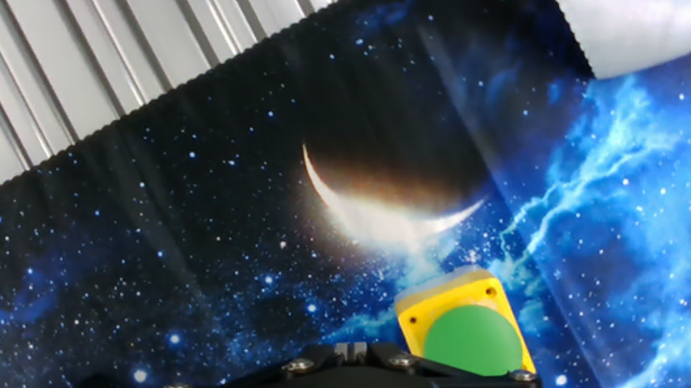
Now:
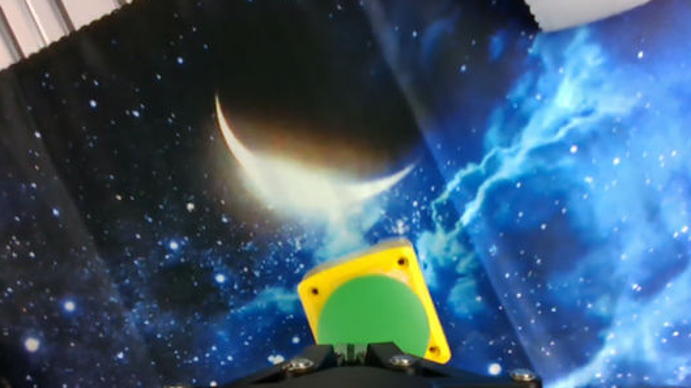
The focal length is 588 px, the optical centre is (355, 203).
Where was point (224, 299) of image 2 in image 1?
[315, 327]
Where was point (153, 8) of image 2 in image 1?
[245, 68]
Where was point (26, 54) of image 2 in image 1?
[128, 111]
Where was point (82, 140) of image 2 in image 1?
[183, 188]
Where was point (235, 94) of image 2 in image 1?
[320, 142]
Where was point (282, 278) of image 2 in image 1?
[368, 306]
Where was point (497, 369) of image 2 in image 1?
[563, 379]
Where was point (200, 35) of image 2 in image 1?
[288, 91]
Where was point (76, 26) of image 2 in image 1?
[174, 85]
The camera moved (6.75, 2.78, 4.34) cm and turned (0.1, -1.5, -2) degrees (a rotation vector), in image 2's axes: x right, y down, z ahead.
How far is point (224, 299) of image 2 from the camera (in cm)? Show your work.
Match in image 1: (315, 327)
Lens distortion: small
With the camera's turn undone = (315, 327) rotated by (-0.1, 1.5, 2) degrees = (326, 327)
Parallax in x = 326 - 224 = 102 px
Pixels from centre = 326 - 355 = -29 px
Depth = (focal length * move right - pixels from centre * move ahead) / parallax = (588 * 6.75 - (-29) * 4.34) / 102 = (3969 - (-125.86)) / 102 = 4094.86 / 102 = 40.1 cm
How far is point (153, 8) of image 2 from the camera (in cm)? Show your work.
Match in image 1: (245, 68)
Lens distortion: small
With the camera's turn undone = (245, 68) rotated by (-0.1, 1.5, 2) degrees = (266, 66)
Parallax in x = 266 - 153 = 113 px
Pixels from centre = 266 - 355 = -89 px
Depth = (focal length * move right - pixels from centre * move ahead) / parallax = (588 * 6.75 - (-89) * 4.34) / 113 = (3969 - (-386.26)) / 113 = 4355.26 / 113 = 38.5 cm
